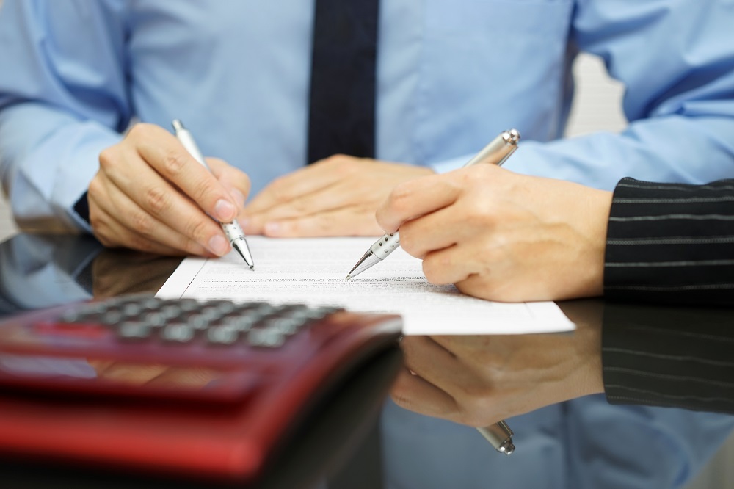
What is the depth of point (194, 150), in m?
0.700
